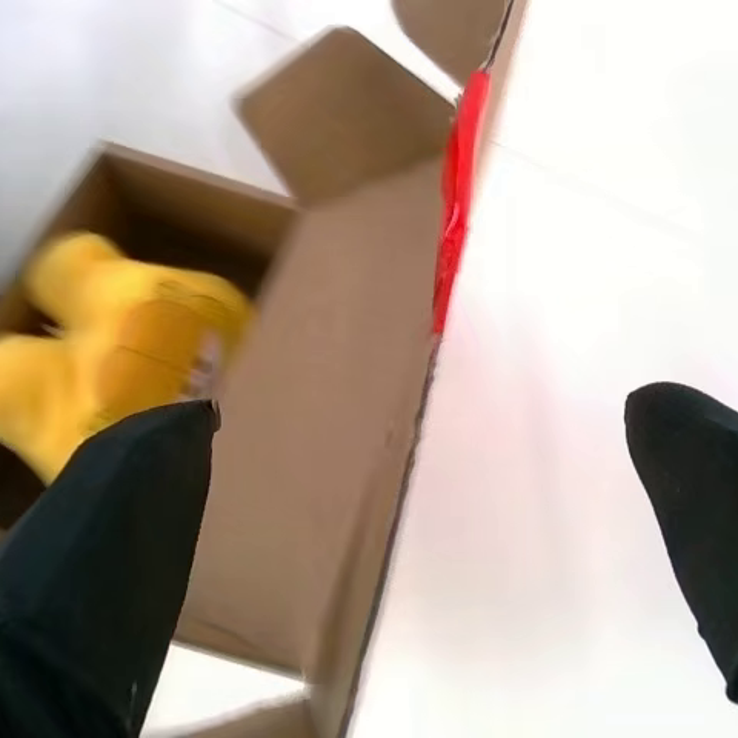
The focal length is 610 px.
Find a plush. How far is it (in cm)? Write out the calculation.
Location: (148, 337)
Edges: (25, 460), (165, 266)
Size in the image = √((165 - 25)² + (460 - 266)²) = 239 px
Actual size ≈ 8.2 cm
Distance from the camera = focal length · actual size / size in the image = 610 · 8.2 / 239 = 20.9 cm
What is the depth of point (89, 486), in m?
0.066
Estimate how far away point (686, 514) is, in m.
0.084
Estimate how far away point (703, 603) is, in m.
0.079
